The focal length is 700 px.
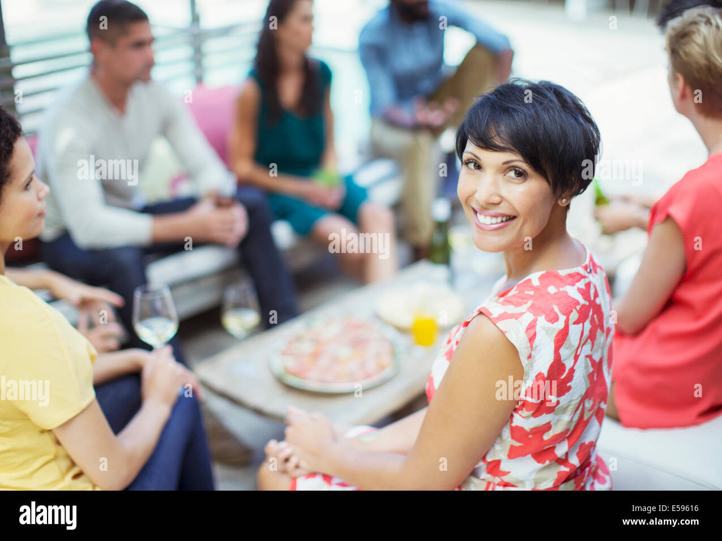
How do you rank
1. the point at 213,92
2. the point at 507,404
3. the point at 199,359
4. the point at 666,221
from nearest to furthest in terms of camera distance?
the point at 507,404 < the point at 666,221 < the point at 199,359 < the point at 213,92

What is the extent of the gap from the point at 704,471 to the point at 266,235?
195 cm

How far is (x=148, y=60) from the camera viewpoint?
8.52 feet

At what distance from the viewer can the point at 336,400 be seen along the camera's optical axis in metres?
1.95

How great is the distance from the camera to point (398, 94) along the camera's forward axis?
13.1ft

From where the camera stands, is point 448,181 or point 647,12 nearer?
point 448,181

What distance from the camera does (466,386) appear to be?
43.0 inches

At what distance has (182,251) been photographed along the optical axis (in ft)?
9.62

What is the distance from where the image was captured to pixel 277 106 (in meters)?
3.23

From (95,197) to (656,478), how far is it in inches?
81.6

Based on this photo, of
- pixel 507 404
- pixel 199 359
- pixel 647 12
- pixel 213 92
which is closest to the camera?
pixel 507 404

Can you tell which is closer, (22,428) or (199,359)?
(22,428)

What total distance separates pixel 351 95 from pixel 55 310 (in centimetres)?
502

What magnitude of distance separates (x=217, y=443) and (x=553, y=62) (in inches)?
242

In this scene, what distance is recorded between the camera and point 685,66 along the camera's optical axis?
1463mm

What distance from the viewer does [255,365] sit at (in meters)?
2.10

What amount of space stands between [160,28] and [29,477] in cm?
305

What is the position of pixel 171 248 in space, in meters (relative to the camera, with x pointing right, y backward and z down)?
(-0.78, -2.90, -0.09)

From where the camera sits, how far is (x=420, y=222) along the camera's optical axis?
3753 millimetres

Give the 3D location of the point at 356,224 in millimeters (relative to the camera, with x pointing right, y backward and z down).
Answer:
(-21, -3336, -219)

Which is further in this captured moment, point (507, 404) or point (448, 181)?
point (448, 181)

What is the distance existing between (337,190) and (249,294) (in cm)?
122

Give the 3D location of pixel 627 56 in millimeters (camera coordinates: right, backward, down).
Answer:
(2841, -7512, -2277)
